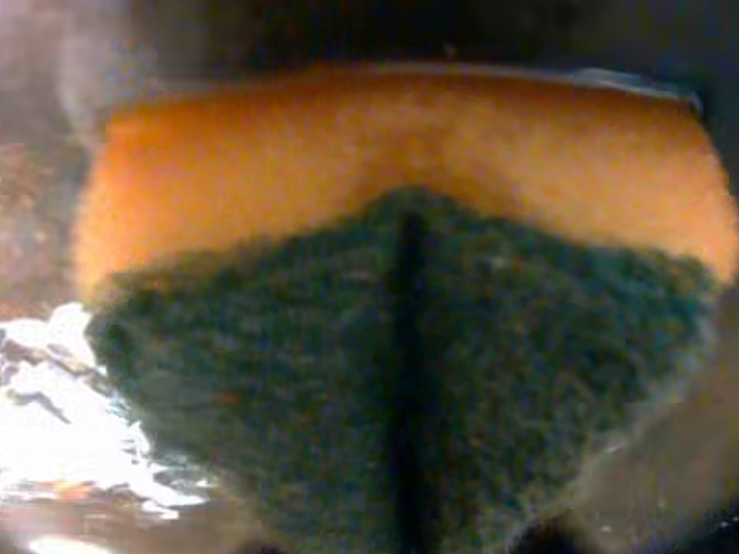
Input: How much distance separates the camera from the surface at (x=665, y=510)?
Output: approximately 11.9 centimetres
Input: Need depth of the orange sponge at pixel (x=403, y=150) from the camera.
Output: approximately 4.8 centimetres
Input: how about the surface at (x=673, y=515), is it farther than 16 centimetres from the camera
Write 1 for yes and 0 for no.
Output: 0
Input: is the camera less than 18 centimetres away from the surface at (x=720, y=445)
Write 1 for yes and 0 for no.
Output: 1
